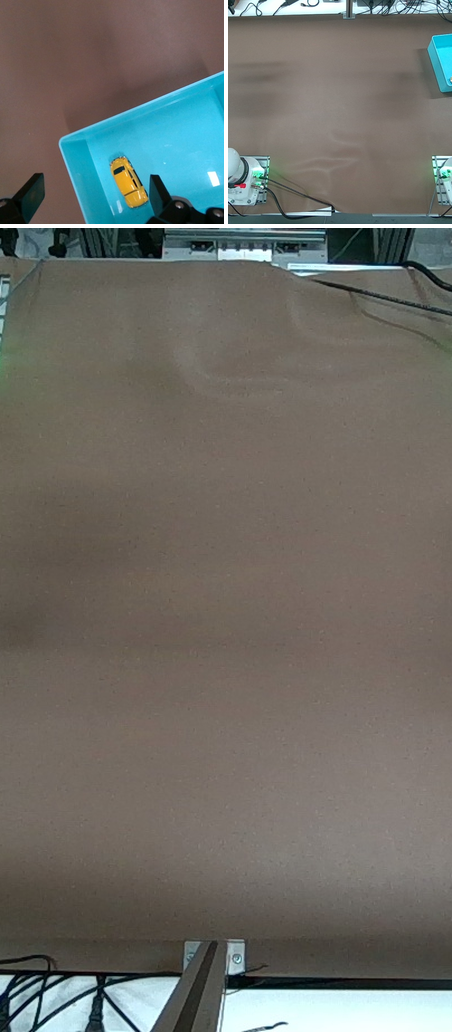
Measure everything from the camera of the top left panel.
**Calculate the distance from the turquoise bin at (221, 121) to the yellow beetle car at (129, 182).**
218 millimeters

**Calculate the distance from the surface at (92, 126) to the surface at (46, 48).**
269 millimeters

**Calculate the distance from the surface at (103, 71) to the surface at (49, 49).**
157 millimeters

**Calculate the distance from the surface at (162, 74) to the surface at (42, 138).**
325 millimeters

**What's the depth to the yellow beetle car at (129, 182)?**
358 millimeters

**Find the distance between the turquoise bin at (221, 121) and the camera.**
353 millimeters

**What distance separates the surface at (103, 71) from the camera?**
417 millimeters

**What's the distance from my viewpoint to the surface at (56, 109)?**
443 millimeters

